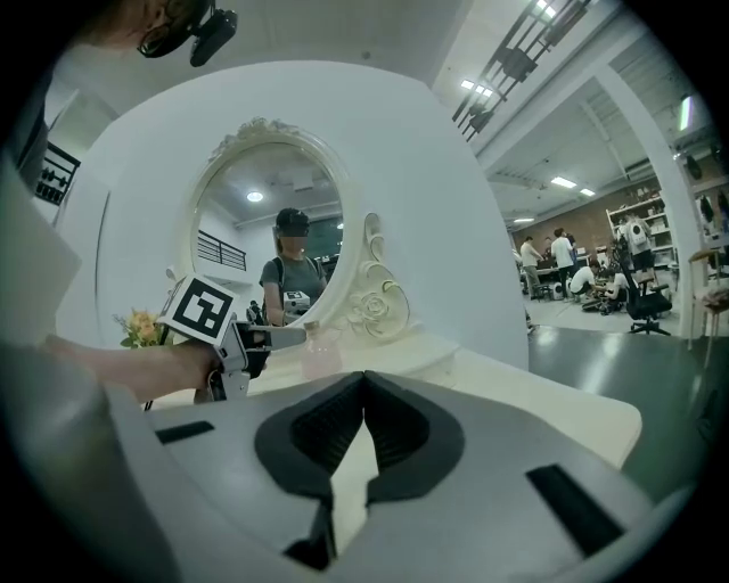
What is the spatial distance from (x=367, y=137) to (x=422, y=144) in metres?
0.203

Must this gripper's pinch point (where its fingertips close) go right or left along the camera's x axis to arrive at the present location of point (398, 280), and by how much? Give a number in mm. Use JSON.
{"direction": "right", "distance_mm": 94}

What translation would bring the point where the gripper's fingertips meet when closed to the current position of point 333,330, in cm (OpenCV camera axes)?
(-6.3, 4.4, 28.1)

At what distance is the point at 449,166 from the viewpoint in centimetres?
50.2

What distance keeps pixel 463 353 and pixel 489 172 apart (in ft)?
10.279

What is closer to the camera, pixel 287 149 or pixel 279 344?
pixel 279 344

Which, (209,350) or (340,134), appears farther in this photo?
(340,134)

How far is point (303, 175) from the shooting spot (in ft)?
1.404

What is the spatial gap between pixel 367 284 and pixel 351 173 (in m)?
0.311

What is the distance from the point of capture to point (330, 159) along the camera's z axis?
0.401 metres

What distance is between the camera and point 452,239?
47.2cm

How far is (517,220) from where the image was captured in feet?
11.832

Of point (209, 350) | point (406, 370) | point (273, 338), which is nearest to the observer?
point (209, 350)

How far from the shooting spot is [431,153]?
493 millimetres

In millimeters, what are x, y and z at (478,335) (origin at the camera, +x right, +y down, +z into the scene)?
(357, 144, 465)

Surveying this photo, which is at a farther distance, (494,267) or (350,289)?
(494,267)

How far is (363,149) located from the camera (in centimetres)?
44.1

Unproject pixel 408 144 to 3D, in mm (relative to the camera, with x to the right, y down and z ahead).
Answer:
(153, -497, 477)

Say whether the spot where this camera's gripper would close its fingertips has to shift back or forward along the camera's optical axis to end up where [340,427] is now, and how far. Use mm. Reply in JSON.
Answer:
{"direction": "back", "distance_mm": 30}

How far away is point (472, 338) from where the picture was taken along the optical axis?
45.9cm

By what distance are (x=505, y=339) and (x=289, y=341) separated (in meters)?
0.657

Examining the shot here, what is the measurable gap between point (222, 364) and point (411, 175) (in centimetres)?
61.6

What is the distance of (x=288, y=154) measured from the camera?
1.395 feet

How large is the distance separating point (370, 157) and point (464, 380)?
63.1cm

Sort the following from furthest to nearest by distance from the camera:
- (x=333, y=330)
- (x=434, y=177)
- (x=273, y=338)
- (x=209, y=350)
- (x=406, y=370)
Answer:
1. (x=434, y=177)
2. (x=333, y=330)
3. (x=406, y=370)
4. (x=273, y=338)
5. (x=209, y=350)

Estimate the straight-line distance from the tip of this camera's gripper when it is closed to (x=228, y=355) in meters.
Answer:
0.151

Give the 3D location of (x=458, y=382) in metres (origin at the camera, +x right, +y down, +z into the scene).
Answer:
(0.196, 0.193, 0.304)
